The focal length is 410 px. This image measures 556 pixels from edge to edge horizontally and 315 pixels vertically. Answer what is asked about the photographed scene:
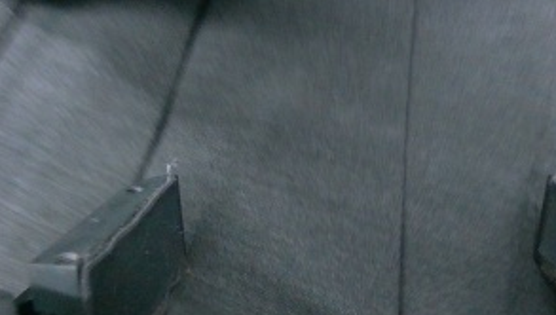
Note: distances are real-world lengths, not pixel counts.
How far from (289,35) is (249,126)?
0.042m

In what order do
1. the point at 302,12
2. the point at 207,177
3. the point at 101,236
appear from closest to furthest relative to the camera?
the point at 101,236 → the point at 207,177 → the point at 302,12

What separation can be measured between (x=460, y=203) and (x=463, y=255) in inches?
0.57

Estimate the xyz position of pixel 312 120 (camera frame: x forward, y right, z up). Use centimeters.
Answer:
(13.0, 1.1, 1.2)

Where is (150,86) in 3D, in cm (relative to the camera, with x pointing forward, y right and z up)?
(14.6, -4.3, 2.4)

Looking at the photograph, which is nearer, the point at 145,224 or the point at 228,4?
the point at 145,224

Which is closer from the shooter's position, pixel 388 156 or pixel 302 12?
pixel 388 156

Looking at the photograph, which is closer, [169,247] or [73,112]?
[169,247]

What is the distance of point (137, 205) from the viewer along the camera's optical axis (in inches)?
3.19

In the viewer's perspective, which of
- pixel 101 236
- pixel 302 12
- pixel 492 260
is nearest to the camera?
pixel 101 236

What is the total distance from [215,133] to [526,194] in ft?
0.301

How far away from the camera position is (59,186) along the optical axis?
12.5 cm

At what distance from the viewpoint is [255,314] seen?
9.9 cm

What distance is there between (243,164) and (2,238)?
67 millimetres

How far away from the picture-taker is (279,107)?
134mm

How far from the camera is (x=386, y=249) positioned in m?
0.103

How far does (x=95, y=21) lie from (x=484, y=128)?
0.147m

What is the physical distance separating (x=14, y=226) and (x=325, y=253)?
0.279ft

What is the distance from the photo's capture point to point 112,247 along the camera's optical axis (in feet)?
0.226

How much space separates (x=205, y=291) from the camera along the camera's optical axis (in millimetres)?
105

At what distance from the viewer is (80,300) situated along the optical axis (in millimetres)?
62

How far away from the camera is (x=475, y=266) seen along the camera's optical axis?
9.7cm

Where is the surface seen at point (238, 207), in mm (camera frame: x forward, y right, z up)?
(116, -11, -14)
